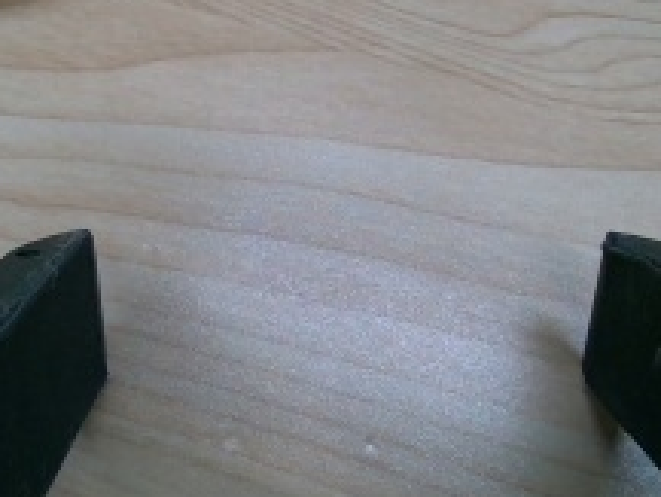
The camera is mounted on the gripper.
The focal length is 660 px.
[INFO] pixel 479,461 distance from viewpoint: 9.8 cm
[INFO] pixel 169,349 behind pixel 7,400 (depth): 4.3 cm
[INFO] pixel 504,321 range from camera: 10.8 cm
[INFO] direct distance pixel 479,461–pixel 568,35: 8.9 cm
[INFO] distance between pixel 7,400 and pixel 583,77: 11.8 cm
